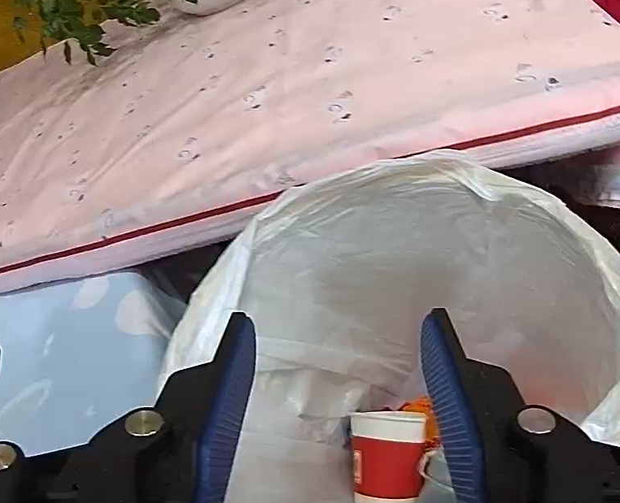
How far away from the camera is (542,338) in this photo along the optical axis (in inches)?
12.71

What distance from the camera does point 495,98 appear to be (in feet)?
0.913

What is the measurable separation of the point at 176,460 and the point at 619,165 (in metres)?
0.314

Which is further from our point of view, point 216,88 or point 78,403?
point 216,88

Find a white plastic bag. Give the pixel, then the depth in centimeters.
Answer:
(552, 273), 26.6 centimeters

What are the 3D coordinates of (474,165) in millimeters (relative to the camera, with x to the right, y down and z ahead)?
(94, -49, 275)

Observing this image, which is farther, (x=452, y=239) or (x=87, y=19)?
(x=87, y=19)

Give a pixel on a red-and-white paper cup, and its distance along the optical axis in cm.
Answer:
(388, 466), 35.7 cm

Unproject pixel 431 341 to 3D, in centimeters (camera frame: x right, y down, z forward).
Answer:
(2.7, 2.1, 11.2)

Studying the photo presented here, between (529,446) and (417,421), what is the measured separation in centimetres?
29.9

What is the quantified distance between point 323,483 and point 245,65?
1.240 feet

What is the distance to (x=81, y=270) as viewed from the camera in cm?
38.5

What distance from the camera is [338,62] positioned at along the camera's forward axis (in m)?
0.393

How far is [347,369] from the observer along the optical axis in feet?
1.285

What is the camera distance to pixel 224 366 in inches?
3.99

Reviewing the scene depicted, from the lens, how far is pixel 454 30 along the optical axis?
0.370m

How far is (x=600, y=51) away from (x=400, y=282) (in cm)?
21.4

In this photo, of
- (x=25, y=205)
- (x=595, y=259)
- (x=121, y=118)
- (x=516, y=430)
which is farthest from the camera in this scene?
(x=121, y=118)

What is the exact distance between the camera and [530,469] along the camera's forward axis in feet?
0.233
